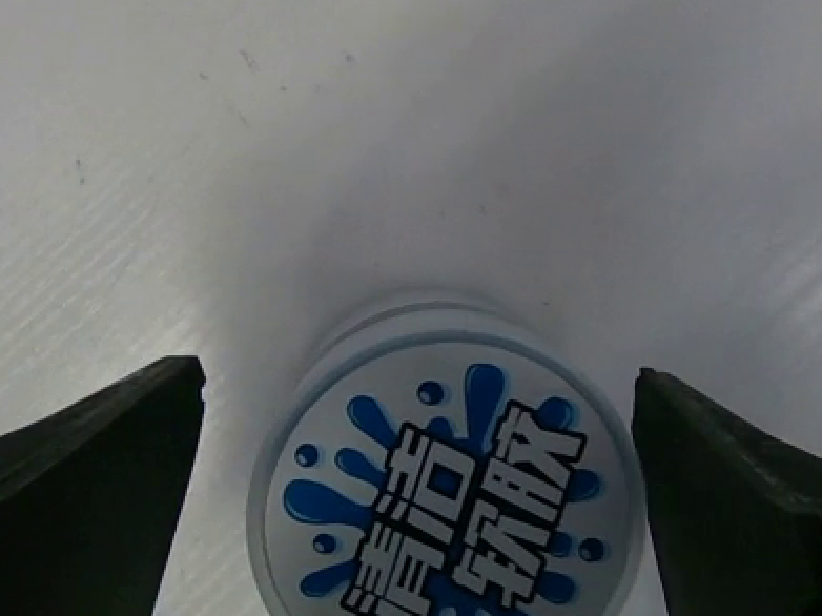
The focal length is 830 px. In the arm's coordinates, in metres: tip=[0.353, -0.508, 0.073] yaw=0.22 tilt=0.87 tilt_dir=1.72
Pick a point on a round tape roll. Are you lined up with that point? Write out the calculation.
Round tape roll: pixel (446, 526)
Where the gripper would land if lowered vertically: (412, 383)
Gap right in the image ≈ 0.005 m
Gap up in the image ≈ -0.021 m
Image right, in the arm's axes = (cos(yaw), sin(yaw)) = (cos(0.22), sin(0.22)) = (0.976, 0.218)
Image up, in the arm's axes = (-sin(yaw), cos(yaw)) = (-0.218, 0.976)
Move = gap right × image right + gap up × image up = 0.005 × (0.976, 0.218) + (-0.021) × (-0.218, 0.976) = (0.009, -0.019) m
New position = tip + move = (0.353, -0.508) + (0.009, -0.019) = (0.362, -0.527) m
Distance to move = √(0.009² + (-0.019)²) = 0.021 m
Lined up (within 0.02 m)? 0.021 ≥ 0.02, so no
